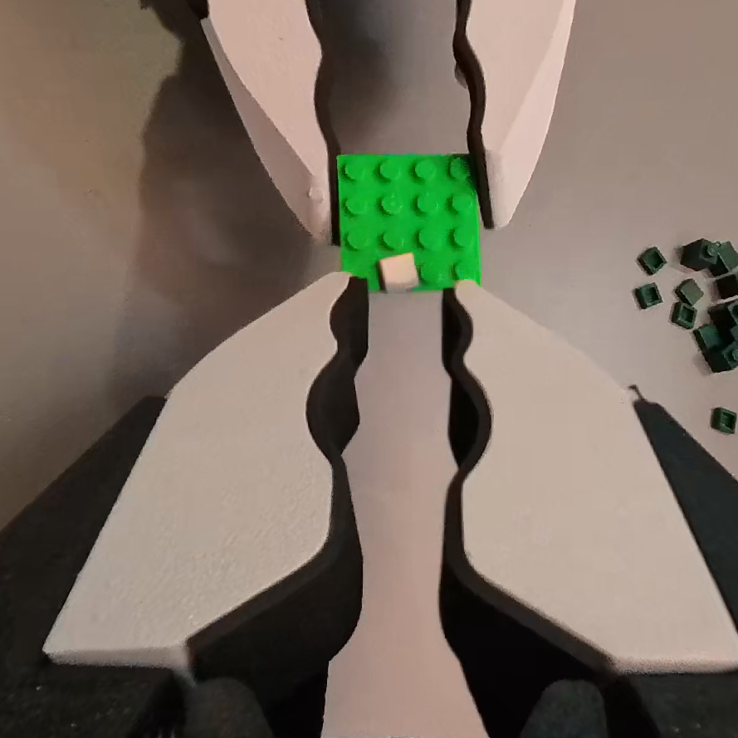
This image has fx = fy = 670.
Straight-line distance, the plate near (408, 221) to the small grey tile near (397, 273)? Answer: The distance is about 1.3cm.
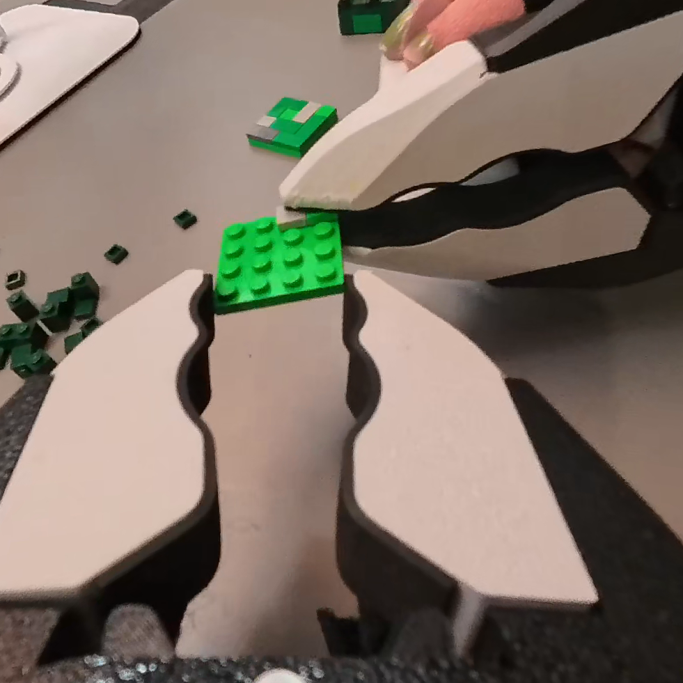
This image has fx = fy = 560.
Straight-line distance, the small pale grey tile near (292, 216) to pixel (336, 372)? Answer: The distance is about 6.5cm.
